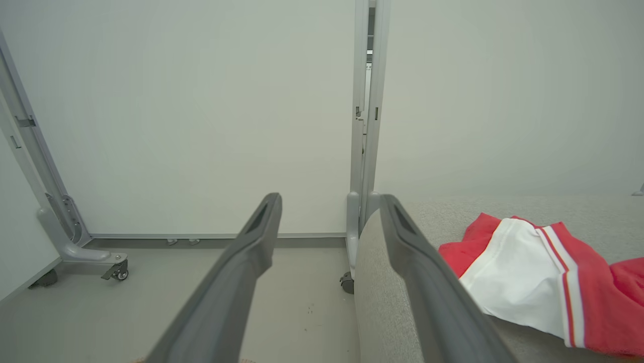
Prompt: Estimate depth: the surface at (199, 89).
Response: 68cm.

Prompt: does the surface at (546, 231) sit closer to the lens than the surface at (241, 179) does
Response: Yep.

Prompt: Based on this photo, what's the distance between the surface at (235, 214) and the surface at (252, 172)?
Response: 17cm.

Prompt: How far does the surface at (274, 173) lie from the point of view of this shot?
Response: 78cm.

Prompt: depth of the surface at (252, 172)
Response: 78cm.

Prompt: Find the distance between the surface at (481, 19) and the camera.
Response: 61cm.

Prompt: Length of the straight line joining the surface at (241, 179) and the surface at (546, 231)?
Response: 73cm.

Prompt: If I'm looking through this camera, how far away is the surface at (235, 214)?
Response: 84cm.

